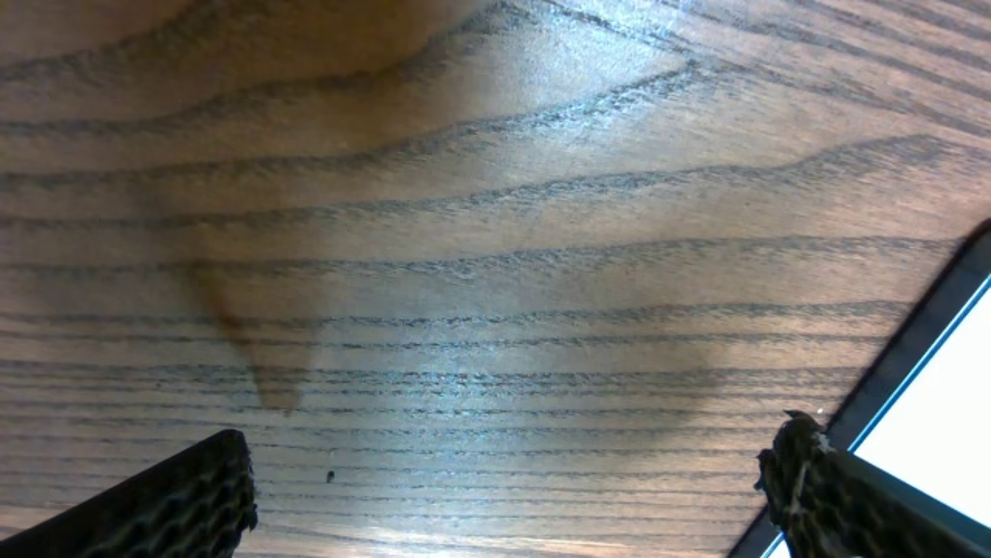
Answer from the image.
Distance between end-effector fingertips and the phone? No need to be exact. Tell me briefly. 11 cm in a straight line.
